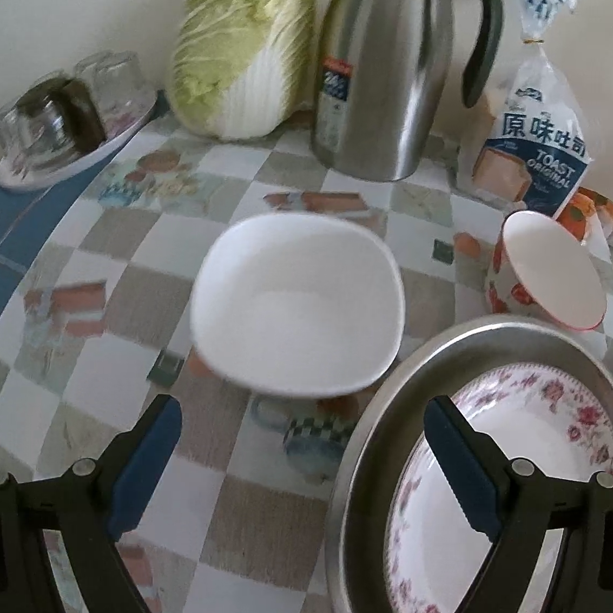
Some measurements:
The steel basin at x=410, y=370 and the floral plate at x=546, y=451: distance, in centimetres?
approx 12.6 cm

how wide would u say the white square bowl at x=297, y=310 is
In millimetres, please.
The white square bowl at x=297, y=310: about 112 mm.

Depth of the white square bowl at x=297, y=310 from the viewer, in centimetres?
Close to 23.6 cm.

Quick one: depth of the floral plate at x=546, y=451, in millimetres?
Its depth is about 160 mm.

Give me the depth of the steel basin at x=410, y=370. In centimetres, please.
I'd say 15.4 cm.

